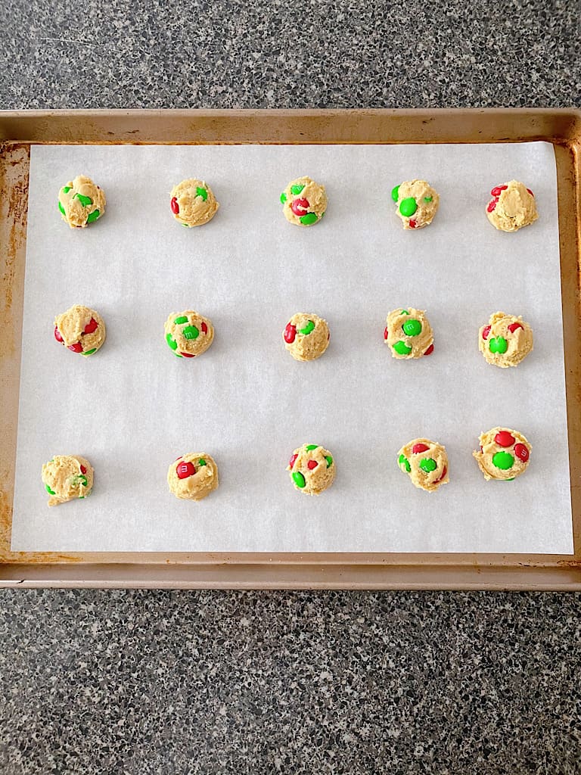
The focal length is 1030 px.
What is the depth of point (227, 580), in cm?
74.9
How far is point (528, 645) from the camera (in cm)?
77.5
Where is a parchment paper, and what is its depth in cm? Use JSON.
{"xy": [260, 371], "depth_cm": 78.3}
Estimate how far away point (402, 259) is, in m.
0.789
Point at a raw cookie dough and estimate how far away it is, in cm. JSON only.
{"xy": [503, 454], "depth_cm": 75.3}
